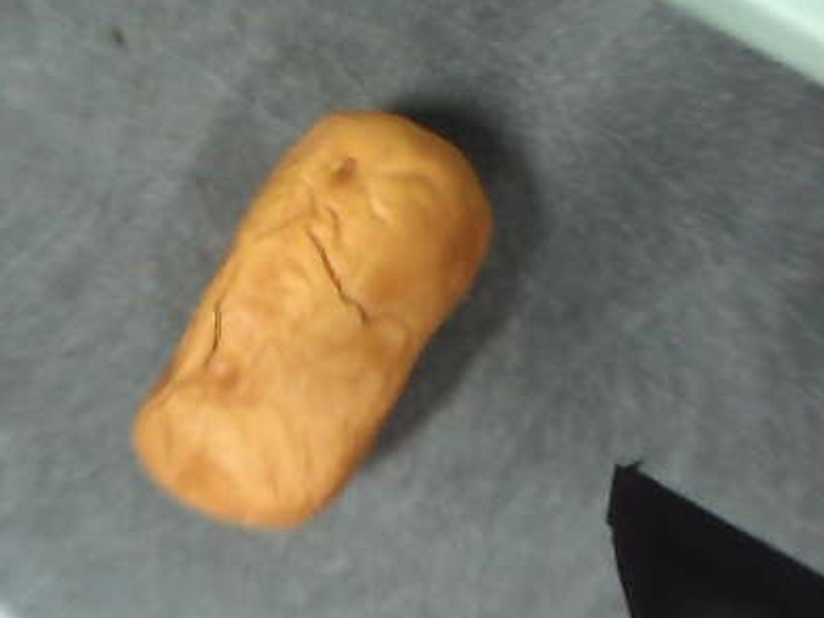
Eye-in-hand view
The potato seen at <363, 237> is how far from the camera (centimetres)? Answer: Close to 18.1 centimetres.
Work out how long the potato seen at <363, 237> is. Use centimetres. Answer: Around 9.0 centimetres long.
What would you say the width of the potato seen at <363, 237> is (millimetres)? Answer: That'd be about 42 millimetres.
